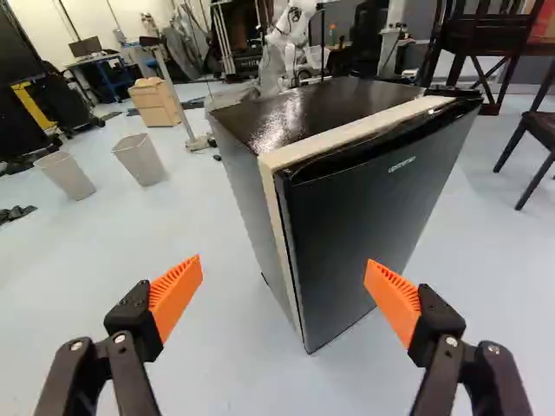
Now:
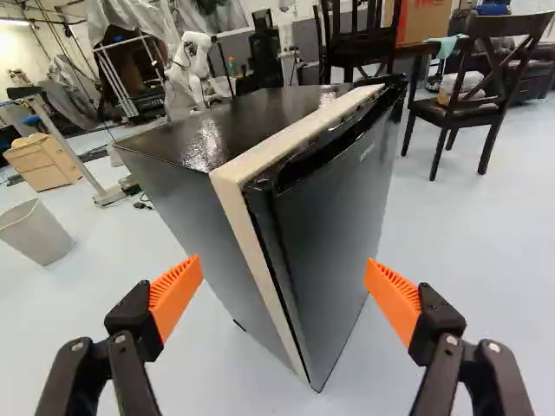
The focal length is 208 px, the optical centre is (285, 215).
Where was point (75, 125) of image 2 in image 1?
[183, 73]
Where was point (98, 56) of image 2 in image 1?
[213, 10]
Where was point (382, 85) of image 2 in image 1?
[451, 99]
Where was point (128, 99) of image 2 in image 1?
[230, 56]
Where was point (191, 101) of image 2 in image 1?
[282, 68]
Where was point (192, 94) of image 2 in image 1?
[284, 61]
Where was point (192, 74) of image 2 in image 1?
[289, 41]
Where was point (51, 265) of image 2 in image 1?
[147, 188]
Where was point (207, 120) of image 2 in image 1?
[278, 104]
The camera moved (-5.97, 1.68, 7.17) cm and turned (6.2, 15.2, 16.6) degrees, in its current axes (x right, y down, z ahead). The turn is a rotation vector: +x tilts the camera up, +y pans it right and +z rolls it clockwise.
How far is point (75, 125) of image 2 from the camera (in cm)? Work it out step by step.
Match in image 1: (183, 73)
Lens distortion: too large to triangulate
Estimated depth ≈ 530.7 cm
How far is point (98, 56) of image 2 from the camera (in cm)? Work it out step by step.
Match in image 1: (213, 10)
Lens distortion: too large to triangulate
Estimated depth ≈ 345.7 cm
